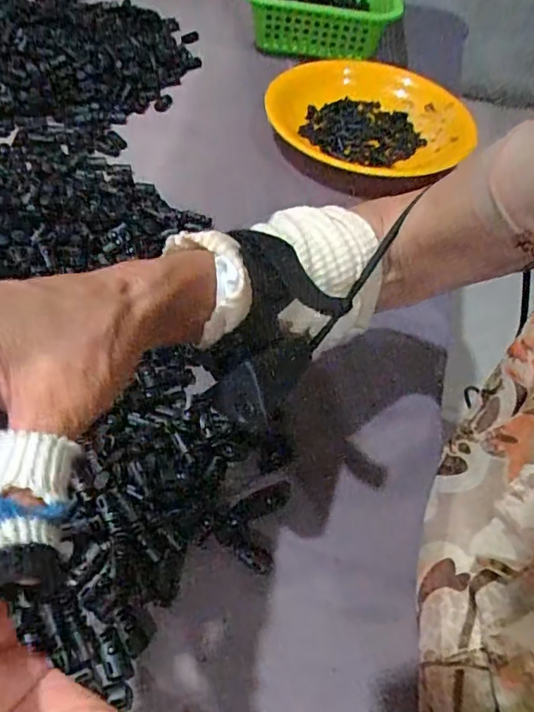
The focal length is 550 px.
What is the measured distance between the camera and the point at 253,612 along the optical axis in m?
0.346

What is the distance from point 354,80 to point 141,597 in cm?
65.9

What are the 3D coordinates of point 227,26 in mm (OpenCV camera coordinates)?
(-60, -500, 827)

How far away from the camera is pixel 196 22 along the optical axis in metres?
0.829

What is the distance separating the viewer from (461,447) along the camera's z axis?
0.327 metres

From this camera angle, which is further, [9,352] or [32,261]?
[32,261]

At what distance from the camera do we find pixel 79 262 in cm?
46.9

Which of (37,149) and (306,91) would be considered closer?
(37,149)

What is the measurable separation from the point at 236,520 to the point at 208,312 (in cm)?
17.9

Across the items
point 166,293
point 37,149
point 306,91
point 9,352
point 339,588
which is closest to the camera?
point 9,352

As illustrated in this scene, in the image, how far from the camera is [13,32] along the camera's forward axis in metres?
0.657

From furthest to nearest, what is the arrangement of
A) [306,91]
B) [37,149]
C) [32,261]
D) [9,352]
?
[306,91] > [37,149] > [32,261] > [9,352]

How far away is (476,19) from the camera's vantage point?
1.393 m

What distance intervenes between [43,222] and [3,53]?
1.028 ft

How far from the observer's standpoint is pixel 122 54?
0.699m

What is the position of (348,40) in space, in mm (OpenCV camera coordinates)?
(115, -447, 779)

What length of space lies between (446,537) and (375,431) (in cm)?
10.7

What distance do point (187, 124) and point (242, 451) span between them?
46.4cm

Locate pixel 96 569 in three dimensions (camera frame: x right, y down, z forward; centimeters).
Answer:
(-10.4, 13.1, 33.8)

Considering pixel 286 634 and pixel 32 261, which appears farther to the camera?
pixel 32 261

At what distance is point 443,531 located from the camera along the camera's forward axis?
1.114ft

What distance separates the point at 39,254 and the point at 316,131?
0.378 meters

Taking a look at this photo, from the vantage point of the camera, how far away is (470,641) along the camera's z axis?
1.037 feet
